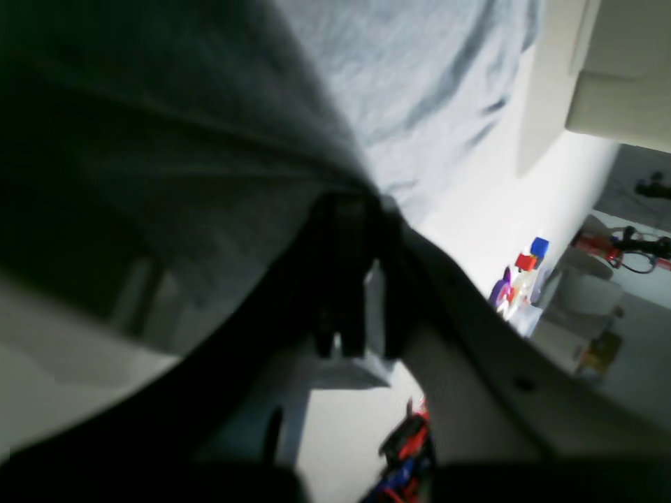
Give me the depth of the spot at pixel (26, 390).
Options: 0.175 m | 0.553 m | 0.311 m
0.175 m
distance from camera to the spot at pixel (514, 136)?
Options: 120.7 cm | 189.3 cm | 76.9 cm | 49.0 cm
49.0 cm
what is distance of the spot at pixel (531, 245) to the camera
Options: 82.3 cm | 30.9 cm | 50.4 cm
82.3 cm
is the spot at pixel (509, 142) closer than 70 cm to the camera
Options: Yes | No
Yes
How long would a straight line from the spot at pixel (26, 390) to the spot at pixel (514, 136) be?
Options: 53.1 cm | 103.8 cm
53.1 cm
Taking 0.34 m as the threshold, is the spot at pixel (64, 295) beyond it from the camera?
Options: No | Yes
No
